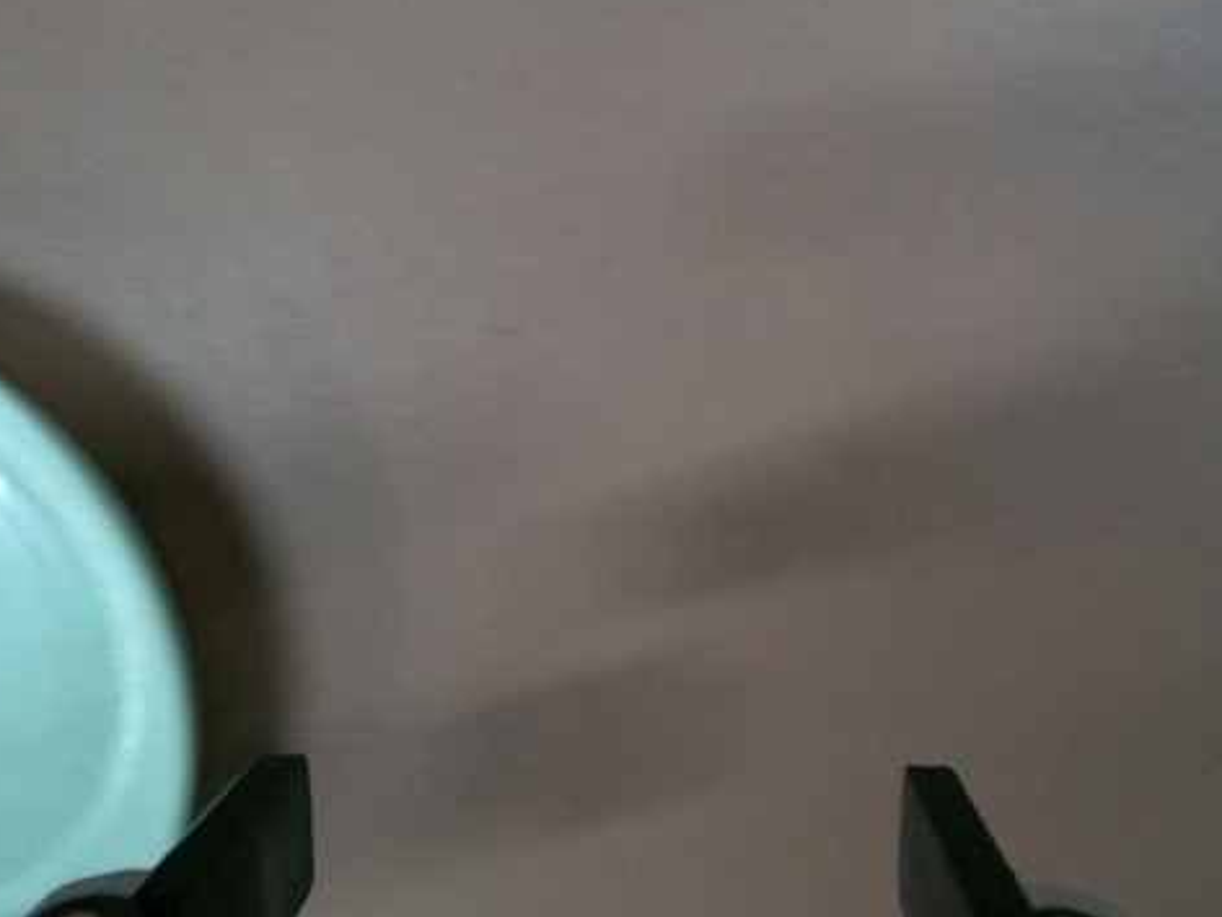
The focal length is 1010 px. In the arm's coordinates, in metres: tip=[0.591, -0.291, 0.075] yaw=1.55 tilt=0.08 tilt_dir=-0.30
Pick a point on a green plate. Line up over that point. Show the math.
Green plate: at (16, 760)
Spot straight below the gripper: (636, 632)
Gap right in the image ≈ -0.155 m
Gap up in the image ≈ -0.031 m
Image right, in the arm's axes = (cos(yaw), sin(yaw)) = (cos(1.55), sin(1.55)) = (0.021, 1.000)
Image up, in the arm's axes = (-sin(yaw), cos(yaw)) = (-1.000, 0.021)
Move = gap right * image right + gap up * image up = -0.155 * (0.021, 1.000) + (-0.031) * (-1.000, 0.021) = (0.028, -0.156) m
Goal = tip + move = (0.591, -0.291) + (0.028, -0.156) = (0.619, -0.447) m
Length of the move = sqrt(0.028^2 + (-0.156)^2) = 0.158 m
Lined up to begin with (within 0.02 m)? 0.158 >= 0.02, so no
